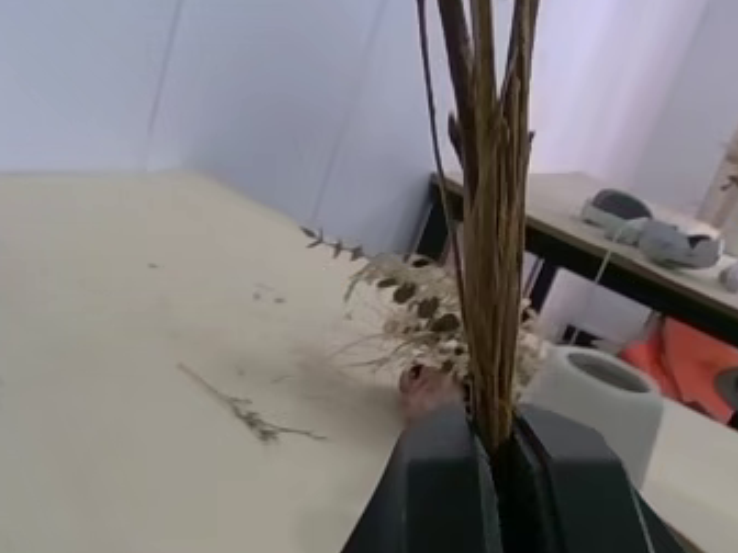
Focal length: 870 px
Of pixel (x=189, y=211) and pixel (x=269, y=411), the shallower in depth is pixel (x=269, y=411).
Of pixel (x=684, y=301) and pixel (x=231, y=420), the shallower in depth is pixel (x=231, y=420).
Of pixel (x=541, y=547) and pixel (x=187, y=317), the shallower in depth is pixel (x=541, y=547).
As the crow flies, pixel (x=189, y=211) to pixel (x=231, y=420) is 39.9 cm.
